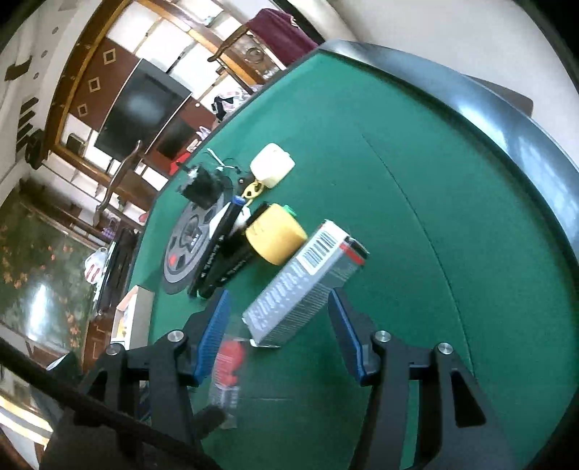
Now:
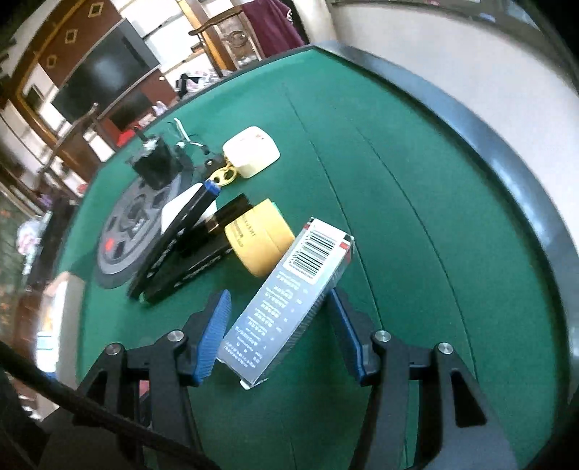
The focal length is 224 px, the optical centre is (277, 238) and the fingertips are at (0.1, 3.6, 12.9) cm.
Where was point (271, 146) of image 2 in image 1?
[287, 158]
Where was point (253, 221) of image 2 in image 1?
[265, 222]
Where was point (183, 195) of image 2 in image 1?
[221, 210]
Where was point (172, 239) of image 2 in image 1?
[215, 245]
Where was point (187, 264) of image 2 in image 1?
[230, 263]
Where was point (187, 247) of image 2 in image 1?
[228, 249]
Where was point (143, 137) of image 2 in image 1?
[186, 168]
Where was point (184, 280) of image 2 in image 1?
[227, 275]
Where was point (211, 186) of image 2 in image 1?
[237, 200]
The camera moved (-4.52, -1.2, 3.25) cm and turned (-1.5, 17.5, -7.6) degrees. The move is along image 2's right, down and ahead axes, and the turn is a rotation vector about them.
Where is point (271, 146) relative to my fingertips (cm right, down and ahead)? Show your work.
In image 1: (287, 158)
Lens distortion: small
With the camera's turn undone = (287, 158) rotated by (1.5, -17.5, 7.6) degrees = (229, 147)
Parallax in x = 229 − 271 = -42 px
Pixels from centre = 229 − 277 = -48 px
Depth = (focal length × move right − pixels from centre × move ahead) ÷ parallax = (224 × (-4.52) − (-48) × 3.25) ÷ (-42) = (-1012.48 − (-156)) ÷ (-42) = -856.48 ÷ (-42) = 20.4 cm
Right of the camera ≈ -0.6 cm
Down from the camera ≈ -8.8 cm
From the fingertips = (right, down, depth) − fingertips = (-0.6, -8.8, 20.4) − (0.1, 3.6, 12.9) = (-0.7, -12.4, 7.5) cm
Is that point where the fingertips would close? no
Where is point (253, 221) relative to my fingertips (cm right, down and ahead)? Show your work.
In image 1: (265, 222)
Lens distortion: small
With the camera's turn undone = (265, 222) rotated by (1.5, -17.5, 7.6) degrees = (196, 209)
Parallax in x = 196 − 253 = -57 px
Pixels from centre = 196 − 277 = -81 px
Depth = (focal length × move right − pixels from centre × move ahead) ÷ parallax = (224 × (-4.52) − (-81) × 3.25) ÷ (-57) = (-1012.48 − (-263.25)) ÷ (-57) = -749.23 ÷ (-57) = 13.1 cm
Right of the camera = (x − centre x) × depth ÷ focal length = (253 − 277) × 13.1 ÷ 224 = -1.4 cm
Down from the camera = (y − centre y) × depth ÷ focal length = (221 − 238) × 13.1 ÷ 224 = -1.0 cm
From the fingertips = (right, down, depth) − fingertips = (-1.4, -1.0, 13.1) − (0.1, 3.6, 12.9) = (-1.5, -4.6, 0.2) cm
Is that point where the fingertips would close? no
